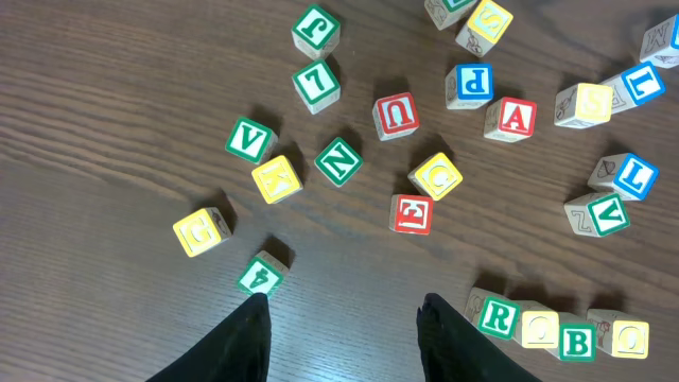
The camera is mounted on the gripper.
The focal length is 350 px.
<question>If the wooden block at 202,229 were nudged slightly to the left from the camera's view, would the wooden block at 202,229 and the red-edged block at 395,111 end up further apart or closer together?
[A] further apart
[B] closer together</question>
<answer>A</answer>
<question>Suppose the wooden block at 202,229 gets towed away from the red-edged block at 395,111. Which side of the wooden block at 202,229 is at the front, left or right?
[A] left
[B] right</question>
<answer>A</answer>
<question>If this picture were projected onto a screen, which side would the cube at 623,174 be on for the audience in front: left or right?
[A] right
[B] left</question>
<answer>A</answer>
<question>Mirror this picture across its horizontal midline: is the cube at 623,174 now right or left of centre?
[A] left
[B] right</question>
<answer>B</answer>
